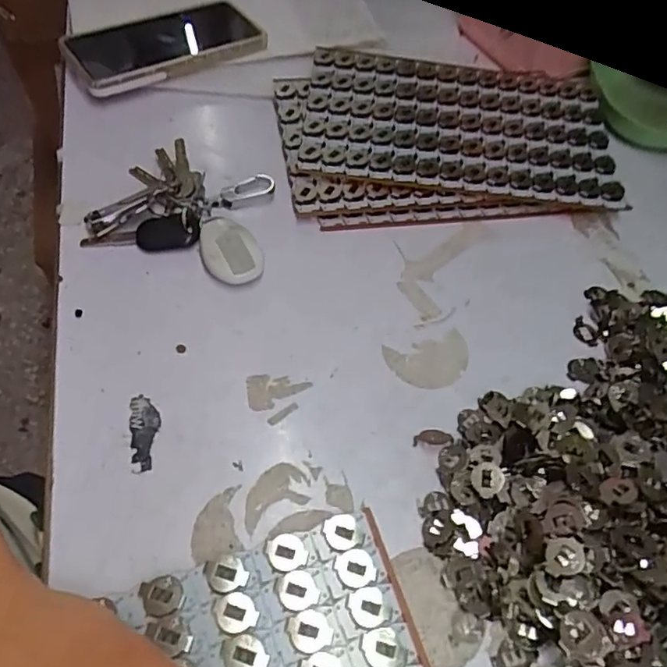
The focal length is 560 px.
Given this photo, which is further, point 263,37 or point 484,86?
point 263,37

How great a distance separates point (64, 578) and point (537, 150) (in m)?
0.42

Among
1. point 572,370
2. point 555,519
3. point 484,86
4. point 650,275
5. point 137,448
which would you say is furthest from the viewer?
point 484,86

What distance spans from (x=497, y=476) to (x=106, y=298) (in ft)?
0.86

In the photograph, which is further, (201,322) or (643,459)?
(201,322)

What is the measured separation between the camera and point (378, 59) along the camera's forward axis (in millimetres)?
470

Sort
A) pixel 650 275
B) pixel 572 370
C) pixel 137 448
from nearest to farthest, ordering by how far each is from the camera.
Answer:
pixel 137 448 < pixel 572 370 < pixel 650 275

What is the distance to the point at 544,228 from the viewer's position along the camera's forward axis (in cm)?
41.5

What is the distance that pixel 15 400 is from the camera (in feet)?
3.68

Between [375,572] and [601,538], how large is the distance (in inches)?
4.26

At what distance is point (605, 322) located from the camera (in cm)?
37.2

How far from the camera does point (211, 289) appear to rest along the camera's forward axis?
0.37m

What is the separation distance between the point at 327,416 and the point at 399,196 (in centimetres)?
17.7

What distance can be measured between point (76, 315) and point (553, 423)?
0.955 feet

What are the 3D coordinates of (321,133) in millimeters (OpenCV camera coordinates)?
(-10, -155, 437)

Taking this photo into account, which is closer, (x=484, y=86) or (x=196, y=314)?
(x=196, y=314)

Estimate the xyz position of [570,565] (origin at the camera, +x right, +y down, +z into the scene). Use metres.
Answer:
(0.110, 0.107, 0.260)

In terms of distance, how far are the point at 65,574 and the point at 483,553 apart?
0.20 metres

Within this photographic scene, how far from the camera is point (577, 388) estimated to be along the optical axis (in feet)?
1.13

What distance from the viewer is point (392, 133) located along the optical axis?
0.44m

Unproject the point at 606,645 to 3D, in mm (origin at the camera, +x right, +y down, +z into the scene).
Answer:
(122, 140, 252)

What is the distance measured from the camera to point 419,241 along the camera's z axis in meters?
0.41

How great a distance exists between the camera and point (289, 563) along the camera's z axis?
0.27m
